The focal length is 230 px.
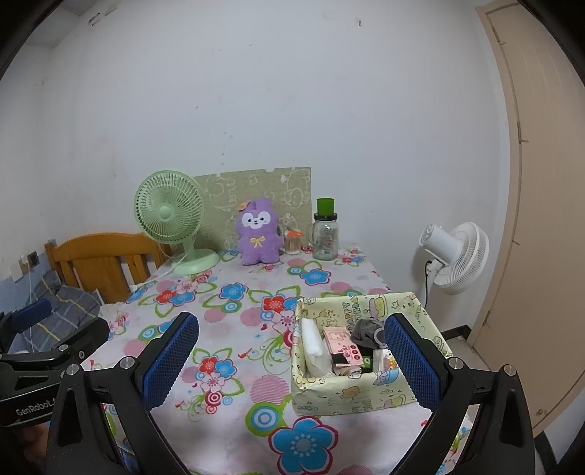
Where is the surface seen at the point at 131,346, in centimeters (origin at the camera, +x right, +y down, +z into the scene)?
(-33.0, 19.9, 34.8)

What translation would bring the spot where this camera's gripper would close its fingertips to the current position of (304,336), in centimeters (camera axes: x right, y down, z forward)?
(1.6, 7.3, 14.4)

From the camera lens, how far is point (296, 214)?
2.596 feet

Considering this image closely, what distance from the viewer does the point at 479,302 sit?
0.999 meters

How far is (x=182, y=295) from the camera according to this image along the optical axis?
1.775 ft

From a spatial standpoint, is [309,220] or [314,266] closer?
[314,266]

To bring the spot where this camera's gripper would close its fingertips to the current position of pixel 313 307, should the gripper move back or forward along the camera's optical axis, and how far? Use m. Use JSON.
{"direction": "forward", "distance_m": 0.209}

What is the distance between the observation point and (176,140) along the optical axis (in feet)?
2.183

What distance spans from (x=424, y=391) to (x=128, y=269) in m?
1.092

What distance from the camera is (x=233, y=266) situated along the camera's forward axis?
690mm

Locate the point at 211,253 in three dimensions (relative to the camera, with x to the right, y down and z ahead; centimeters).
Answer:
(-27.1, 1.2, 74.0)

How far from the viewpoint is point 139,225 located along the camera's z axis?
55.5cm

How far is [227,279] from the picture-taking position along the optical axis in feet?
2.016

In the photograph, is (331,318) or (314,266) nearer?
(331,318)

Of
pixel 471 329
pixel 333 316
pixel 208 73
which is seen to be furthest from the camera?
pixel 471 329

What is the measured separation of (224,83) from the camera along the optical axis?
59.9cm

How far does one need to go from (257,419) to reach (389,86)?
1000 millimetres

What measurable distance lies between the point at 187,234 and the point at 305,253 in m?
0.381

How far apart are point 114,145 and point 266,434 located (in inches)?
41.11

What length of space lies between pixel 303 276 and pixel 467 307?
3.675 ft

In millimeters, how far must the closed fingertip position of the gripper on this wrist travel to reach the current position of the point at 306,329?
170

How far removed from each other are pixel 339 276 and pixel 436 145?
674 millimetres

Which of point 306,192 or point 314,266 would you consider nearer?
point 314,266

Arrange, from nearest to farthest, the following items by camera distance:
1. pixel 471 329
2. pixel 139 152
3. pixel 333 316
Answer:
pixel 333 316, pixel 139 152, pixel 471 329

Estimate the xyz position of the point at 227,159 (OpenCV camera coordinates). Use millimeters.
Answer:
(-215, -313, 708)

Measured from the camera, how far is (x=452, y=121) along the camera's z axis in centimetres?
64.6

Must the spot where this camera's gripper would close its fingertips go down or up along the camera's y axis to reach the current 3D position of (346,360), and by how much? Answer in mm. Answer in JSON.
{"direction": "down", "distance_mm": 108}
